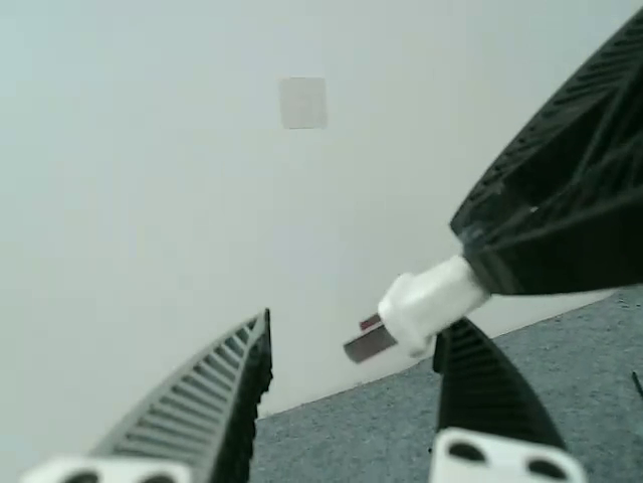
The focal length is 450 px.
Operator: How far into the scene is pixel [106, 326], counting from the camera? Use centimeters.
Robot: Pixel [106, 326] sits about 48.2 centimeters away.
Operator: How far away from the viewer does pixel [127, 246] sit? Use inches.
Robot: It's roughly 18.8 inches from the lens.
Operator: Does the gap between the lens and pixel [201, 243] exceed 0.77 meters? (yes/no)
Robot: no
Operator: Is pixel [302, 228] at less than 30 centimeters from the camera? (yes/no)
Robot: no
